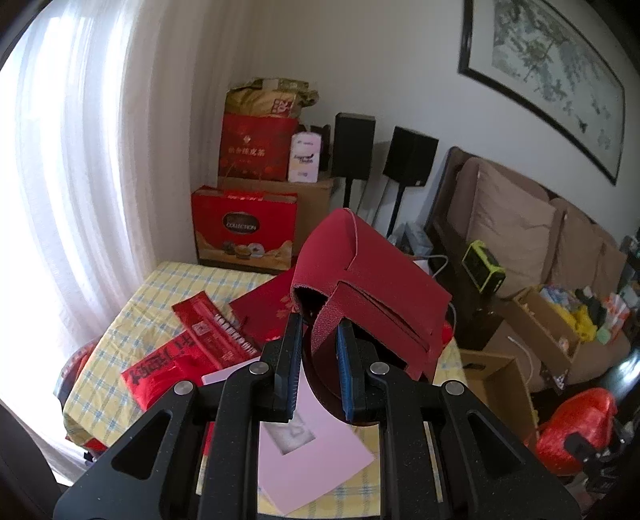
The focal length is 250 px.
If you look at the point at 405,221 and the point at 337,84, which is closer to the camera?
the point at 337,84

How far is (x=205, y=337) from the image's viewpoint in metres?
0.299

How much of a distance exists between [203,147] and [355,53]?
729 millimetres

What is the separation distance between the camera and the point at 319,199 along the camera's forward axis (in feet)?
2.452

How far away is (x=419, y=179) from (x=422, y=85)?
1.469ft

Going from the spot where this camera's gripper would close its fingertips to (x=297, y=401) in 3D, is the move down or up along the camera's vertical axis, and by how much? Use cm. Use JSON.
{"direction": "down", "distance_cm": 11.5}

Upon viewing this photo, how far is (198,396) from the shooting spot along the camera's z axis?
0.206 ft

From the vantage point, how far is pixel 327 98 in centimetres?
87.9

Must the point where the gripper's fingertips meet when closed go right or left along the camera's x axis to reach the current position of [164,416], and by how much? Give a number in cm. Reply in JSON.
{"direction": "left", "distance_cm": 4.3}

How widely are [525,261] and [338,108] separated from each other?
40.92 inches

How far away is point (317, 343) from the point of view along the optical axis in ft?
0.339

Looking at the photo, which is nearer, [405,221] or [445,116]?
[445,116]

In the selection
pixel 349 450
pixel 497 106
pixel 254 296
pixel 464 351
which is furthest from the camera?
pixel 497 106

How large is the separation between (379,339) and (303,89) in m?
0.801

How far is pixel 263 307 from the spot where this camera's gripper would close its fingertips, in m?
0.259

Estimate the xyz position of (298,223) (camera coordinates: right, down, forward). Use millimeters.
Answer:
(-61, -111, 785)

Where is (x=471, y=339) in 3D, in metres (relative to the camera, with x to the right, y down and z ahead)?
(0.407, 0.214, 0.534)

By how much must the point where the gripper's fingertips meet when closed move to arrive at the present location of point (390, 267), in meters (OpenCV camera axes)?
(0.042, -0.030, 0.006)

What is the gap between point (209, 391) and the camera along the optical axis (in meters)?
0.067

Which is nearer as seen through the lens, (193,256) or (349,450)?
(349,450)

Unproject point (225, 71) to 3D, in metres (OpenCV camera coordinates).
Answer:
(-0.264, -0.531, 0.518)

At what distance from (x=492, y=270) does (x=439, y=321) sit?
53.3 centimetres

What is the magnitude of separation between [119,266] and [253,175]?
46.8 centimetres

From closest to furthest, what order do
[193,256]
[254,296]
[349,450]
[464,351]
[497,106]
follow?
[349,450] < [254,296] < [464,351] < [193,256] < [497,106]

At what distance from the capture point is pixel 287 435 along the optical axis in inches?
7.77

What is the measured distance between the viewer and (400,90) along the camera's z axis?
833 millimetres

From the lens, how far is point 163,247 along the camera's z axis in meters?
0.487
